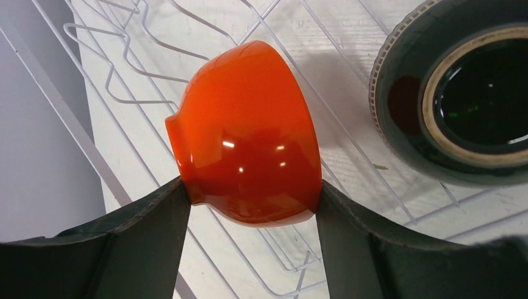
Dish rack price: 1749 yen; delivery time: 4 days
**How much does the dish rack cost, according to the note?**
The dish rack costs 1749 yen.

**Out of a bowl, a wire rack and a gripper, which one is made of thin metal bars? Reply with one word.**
Rack

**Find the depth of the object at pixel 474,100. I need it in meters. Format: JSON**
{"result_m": 0.108}

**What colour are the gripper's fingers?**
The gripper's fingers are black.

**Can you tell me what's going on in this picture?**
A gripper's two dark fingers are at a shiny bowl over a pale wire rack, with a dark round dish off to the right.

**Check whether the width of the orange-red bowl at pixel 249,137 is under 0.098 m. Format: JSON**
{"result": true}

